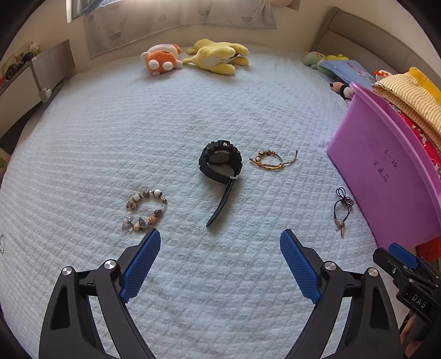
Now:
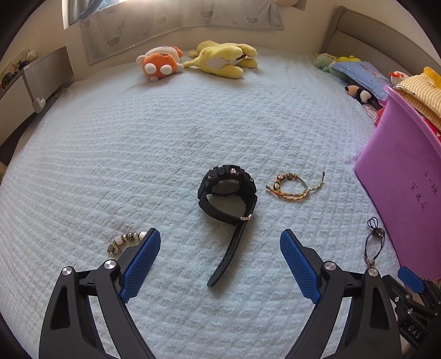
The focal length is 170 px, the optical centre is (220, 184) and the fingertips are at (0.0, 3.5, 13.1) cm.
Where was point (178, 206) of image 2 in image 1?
[184, 171]
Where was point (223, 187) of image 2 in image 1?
[217, 157]
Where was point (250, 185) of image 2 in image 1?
[237, 155]
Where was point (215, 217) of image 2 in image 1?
[212, 178]
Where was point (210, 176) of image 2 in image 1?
[209, 147]
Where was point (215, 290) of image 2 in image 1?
[211, 229]
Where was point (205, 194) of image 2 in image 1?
[205, 160]
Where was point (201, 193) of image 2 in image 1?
[201, 159]
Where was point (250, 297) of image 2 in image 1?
[238, 237]
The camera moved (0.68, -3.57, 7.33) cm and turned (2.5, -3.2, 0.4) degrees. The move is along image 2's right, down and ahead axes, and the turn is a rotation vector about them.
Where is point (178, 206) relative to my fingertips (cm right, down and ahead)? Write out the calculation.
Same point in image 1: (184, 171)
Lens distortion: small
With the camera's turn undone = (184, 171) rotated by (-2.5, 3.2, -0.4) degrees = (194, 179)
Shift in y = 179 − 206 = -27 px
Pixels from centre = 179 − 184 = -5 px
Depth = (focal length × move down − pixels from centre × move ahead) / shift = (170 × (-3.57) − (-5) × 7.33) / (-27) = (-606.9 − (-36.65)) / (-27) = -570.25 / (-27) = 21.1 cm
Right of the camera ≈ -5.4 cm
Down from the camera ≈ 2.8 cm
From the fingertips = (right, down, depth) − fingertips = (-5.4, 2.8, 21.1) − (0.0, 3.5, 13.1) = (-5.4, -0.7, 8.0) cm
Would closing now pinch that exact spot? no
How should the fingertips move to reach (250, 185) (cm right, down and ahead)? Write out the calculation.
Same point in image 1: (237, 155)
Lens distortion: small
With the camera's turn undone = (237, 155) rotated by (-2.5, 3.2, -0.4) degrees = (246, 162)
Shift in y = 162 − 185 = -23 px
Pixels from centre = 162 − 184 = -22 px
Depth = (focal length × move down − pixels from centre × move ahead) / shift = (170 × (-3.57) − (-22) × 7.33) / (-23) = (-606.9 − (-161.26)) / (-23) = -445.64 / (-23) = 19.4 cm
Right of the camera = (x − centre x) × depth / focal length = (250 − 220) × 19.4 / 170 = 3.4 cm
Down from the camera = (y − centre y) × depth / focal length = (185 − 184) × 19.4 / 170 = 0.1 cm
From the fingertips = (right, down, depth) − fingertips = (3.4, 0.1, 19.4) − (0.0, 3.5, 13.1) = (3.4, -3.4, 6.3) cm
Would closing now pinch that exact spot? no
